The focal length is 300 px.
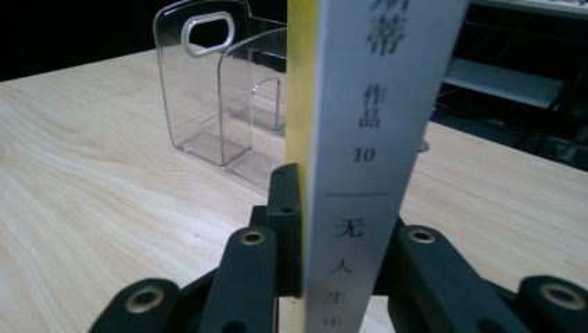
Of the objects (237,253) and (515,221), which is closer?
(237,253)

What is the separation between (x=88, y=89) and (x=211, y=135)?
0.241 meters

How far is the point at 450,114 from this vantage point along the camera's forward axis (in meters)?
2.001

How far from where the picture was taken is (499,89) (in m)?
1.607

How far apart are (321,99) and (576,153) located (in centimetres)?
217.8

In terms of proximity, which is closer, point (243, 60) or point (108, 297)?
point (108, 297)

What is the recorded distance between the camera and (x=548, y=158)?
1592 mm

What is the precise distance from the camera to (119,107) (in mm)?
421

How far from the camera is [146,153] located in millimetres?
340

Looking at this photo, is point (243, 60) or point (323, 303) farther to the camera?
point (243, 60)

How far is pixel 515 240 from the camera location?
0.277 meters

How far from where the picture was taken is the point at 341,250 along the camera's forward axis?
6.5cm

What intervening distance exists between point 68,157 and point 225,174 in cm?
17.1

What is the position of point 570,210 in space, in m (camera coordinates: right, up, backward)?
(0.295, -0.047, -0.319)

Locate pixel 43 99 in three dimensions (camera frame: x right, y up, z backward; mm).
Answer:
(-354, 95, -424)

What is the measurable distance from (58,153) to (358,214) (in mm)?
381

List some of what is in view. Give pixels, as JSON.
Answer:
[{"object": "clear file holder", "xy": [222, 89]}]

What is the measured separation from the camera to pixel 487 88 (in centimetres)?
162.9
